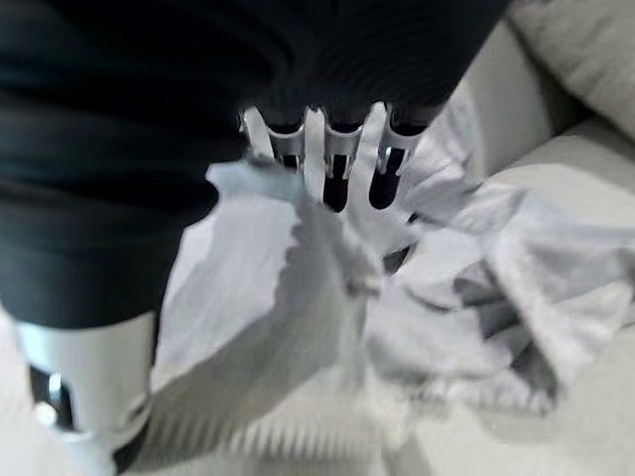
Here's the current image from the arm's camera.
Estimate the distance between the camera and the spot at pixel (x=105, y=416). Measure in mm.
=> 63 millimetres.
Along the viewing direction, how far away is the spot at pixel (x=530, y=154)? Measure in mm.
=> 488 millimetres.
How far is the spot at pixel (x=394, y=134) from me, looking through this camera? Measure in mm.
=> 122 millimetres.
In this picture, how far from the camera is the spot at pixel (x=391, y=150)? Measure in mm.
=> 132 millimetres.
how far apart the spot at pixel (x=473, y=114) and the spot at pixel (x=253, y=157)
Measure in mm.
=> 427 millimetres.
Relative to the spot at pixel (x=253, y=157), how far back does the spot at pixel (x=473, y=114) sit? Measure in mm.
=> 297 millimetres.
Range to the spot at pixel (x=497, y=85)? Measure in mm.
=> 447 millimetres.
